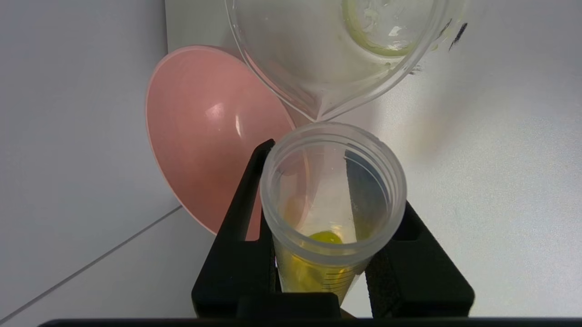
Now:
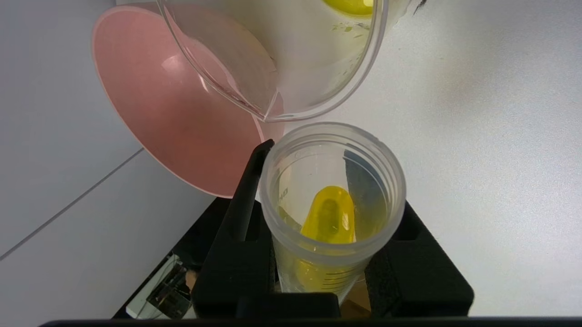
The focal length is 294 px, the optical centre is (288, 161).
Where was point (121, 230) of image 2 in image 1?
[134, 302]
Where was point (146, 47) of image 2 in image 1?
[192, 95]
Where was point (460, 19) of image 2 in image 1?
[490, 45]
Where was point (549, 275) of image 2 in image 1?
out of view
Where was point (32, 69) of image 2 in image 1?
[89, 117]
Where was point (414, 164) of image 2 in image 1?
[461, 204]
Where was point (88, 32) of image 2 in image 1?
[142, 91]
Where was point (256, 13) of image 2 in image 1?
[294, 66]
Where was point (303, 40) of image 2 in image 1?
[337, 85]
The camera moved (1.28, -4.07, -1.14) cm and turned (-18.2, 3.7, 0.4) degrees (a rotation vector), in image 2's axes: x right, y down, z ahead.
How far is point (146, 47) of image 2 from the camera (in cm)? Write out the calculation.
In image 1: (192, 95)
Lens distortion: small
Without the rotation = (192, 95) rotated by (18.2, -3.7, -0.4) degrees = (154, -17)
Disparity in y = -17 - 47 = -64 px
Pixels from centre = -17 - 161 = -178 px
Depth = (focal length · move down - pixels from centre · move ahead) / disparity = (294 · (-4.07) - (-178) · (-1.14)) / (-64) = (-1196.58 - 202.92) / (-64) = -1399.5 / (-64) = 21.9 cm
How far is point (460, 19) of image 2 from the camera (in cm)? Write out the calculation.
In image 1: (490, 45)
Lens distortion: small
Without the rotation = (490, 45) rotated by (18.2, -3.7, -0.4) degrees = (499, -76)
Disparity in y = -76 - 19 = -95 px
Pixels from centre = -76 - 161 = -237 px
Depth = (focal length · move down - pixels from centre · move ahead) / disparity = (294 · (-4.07) - (-237) · (-1.14)) / (-95) = (-1196.58 - 270.18) / (-95) = -1466.76 / (-95) = 15.4 cm
